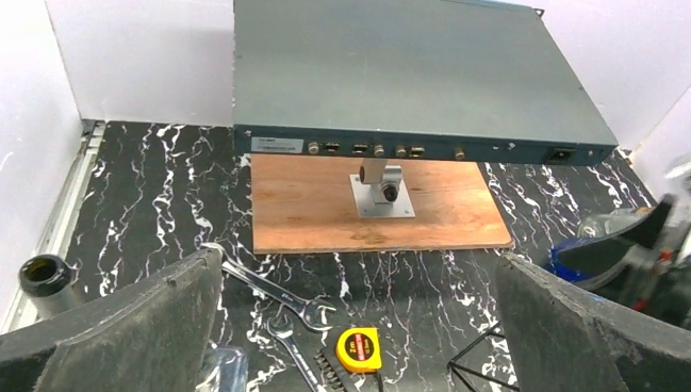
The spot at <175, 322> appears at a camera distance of 11 centimeters.
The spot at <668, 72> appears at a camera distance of 92 centimeters.
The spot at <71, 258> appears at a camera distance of 64 centimeters.
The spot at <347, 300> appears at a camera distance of 67 centimeters.
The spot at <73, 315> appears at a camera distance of 9 centimeters.
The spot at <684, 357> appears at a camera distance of 6 centimeters.
